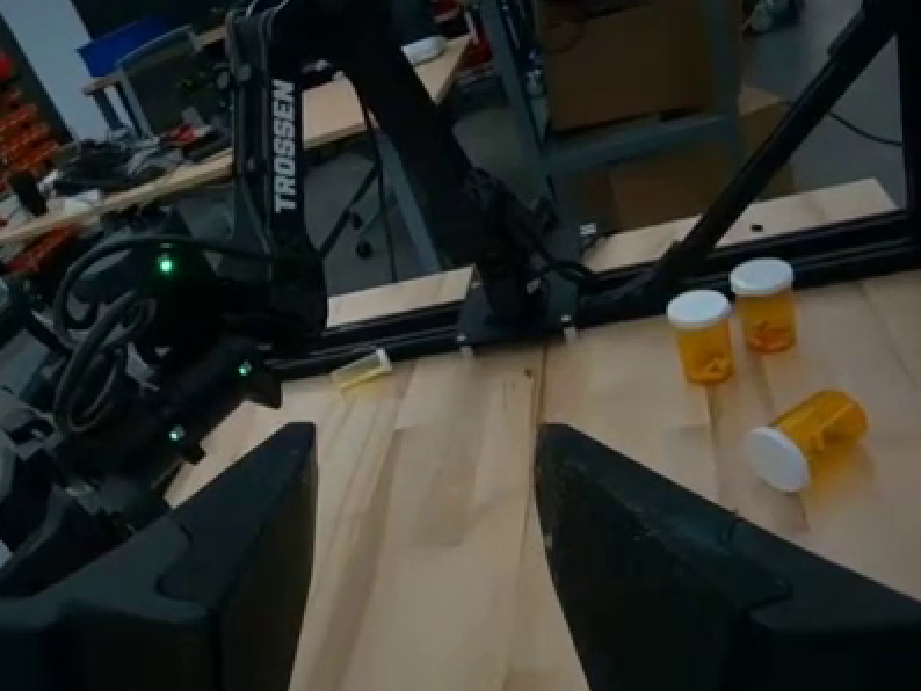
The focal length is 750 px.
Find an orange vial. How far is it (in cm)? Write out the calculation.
Pixel: (789, 446)
Edges: (758, 471), (861, 410)
Size in pixels = sqrt((861 - 758)^2 + (471 - 410)^2) = 120 px
Physical size: about 8.2 cm
Distance = focal length * physical size / size in pixels = 750 * 8.2 / 120 = 51.2 cm
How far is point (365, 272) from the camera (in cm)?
309.0
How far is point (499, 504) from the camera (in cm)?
59.2
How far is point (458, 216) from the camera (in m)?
0.690
